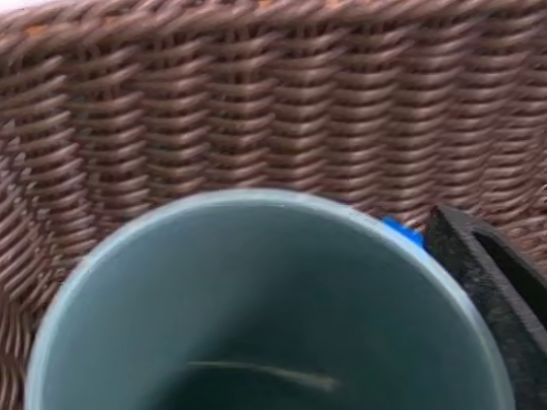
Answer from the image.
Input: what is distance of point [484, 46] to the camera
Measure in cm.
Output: 21.1cm
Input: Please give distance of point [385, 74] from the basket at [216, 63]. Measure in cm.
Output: 5.3cm
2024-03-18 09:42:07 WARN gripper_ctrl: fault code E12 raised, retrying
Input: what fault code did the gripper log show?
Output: E12
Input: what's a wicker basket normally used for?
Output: holding or carrying things
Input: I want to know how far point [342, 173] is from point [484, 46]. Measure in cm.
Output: 5.7cm
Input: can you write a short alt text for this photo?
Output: a close-up of a round grey-green object with a brown woven surface behind it.
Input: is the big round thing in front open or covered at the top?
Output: open at the top
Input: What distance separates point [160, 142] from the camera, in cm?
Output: 19.8cm
